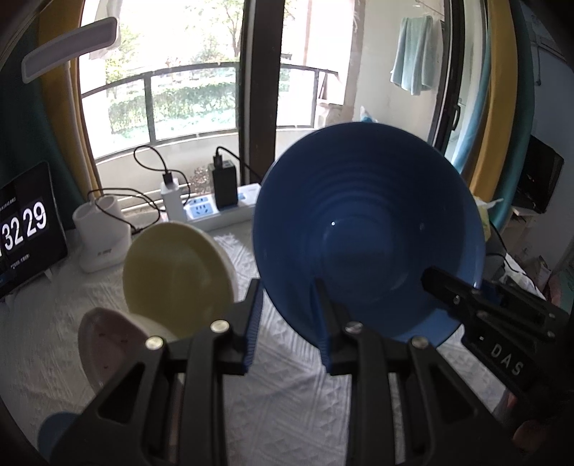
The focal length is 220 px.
Which is farther away in this picture, point x=208, y=335 or point x=398, y=224? -> point x=398, y=224
distance from camera to point x=389, y=177 (inches)? Just the number. -> 6.8
How far into the scene is point x=224, y=244, counting from the camera (inches)? Just the number. -> 12.2
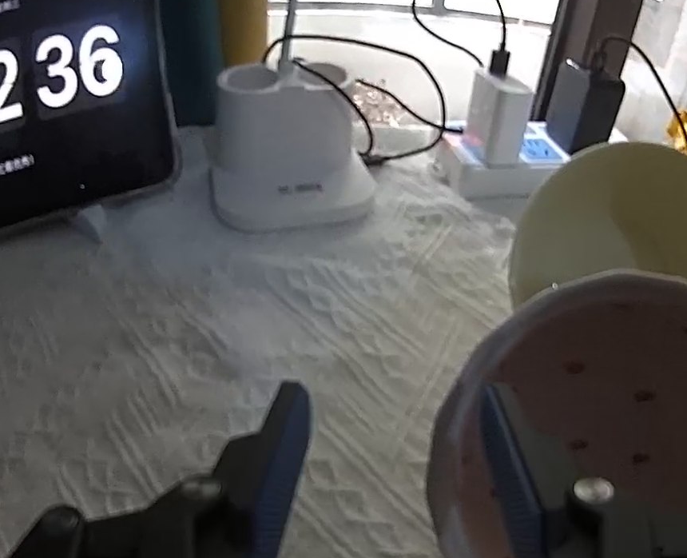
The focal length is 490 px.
Which is farther away in this picture, point x=430, y=166 or point x=422, y=287? -> point x=430, y=166
distance from camera to point x=169, y=70 (inches)? Just the number. -> 12.2
How far into the scene is point x=541, y=384, counting from the camera (inches)? Just the number. -> 6.7
